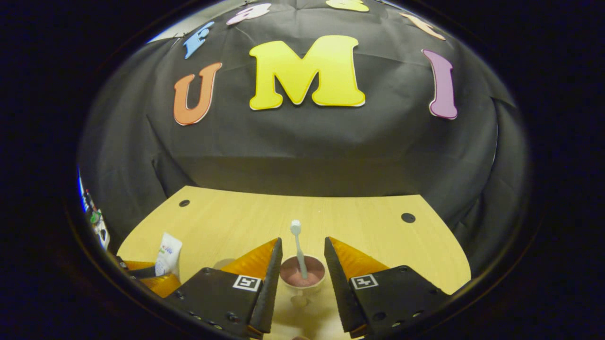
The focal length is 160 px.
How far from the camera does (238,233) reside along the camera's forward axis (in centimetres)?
38.3

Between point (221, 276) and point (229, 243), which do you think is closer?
point (221, 276)

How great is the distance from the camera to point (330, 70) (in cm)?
31.9

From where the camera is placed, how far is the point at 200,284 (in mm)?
56

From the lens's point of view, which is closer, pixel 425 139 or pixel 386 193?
pixel 425 139

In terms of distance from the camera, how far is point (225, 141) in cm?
47.6

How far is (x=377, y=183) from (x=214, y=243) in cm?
54.1

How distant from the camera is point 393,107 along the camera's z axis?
0.33 m

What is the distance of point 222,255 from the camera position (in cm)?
30.4

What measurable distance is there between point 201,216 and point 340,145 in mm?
517

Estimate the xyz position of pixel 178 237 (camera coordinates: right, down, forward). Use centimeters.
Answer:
(-37.2, 18.2, 33.9)

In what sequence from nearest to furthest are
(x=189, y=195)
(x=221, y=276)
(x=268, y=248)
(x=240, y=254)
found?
(x=221, y=276)
(x=268, y=248)
(x=240, y=254)
(x=189, y=195)

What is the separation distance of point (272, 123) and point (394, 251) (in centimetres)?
50.8

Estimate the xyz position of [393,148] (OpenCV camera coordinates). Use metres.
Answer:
(0.282, -0.126, 0.401)

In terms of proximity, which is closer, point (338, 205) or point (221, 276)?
point (221, 276)

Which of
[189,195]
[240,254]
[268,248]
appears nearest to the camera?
[268,248]

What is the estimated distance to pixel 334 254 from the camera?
0.373 ft

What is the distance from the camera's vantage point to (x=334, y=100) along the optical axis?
35.8 centimetres

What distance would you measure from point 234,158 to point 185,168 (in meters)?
0.29

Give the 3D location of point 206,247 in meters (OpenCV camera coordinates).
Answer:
(-0.245, 0.185, 0.322)

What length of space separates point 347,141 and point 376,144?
3.54 inches

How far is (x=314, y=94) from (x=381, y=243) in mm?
474

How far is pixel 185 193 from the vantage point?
59.3 cm
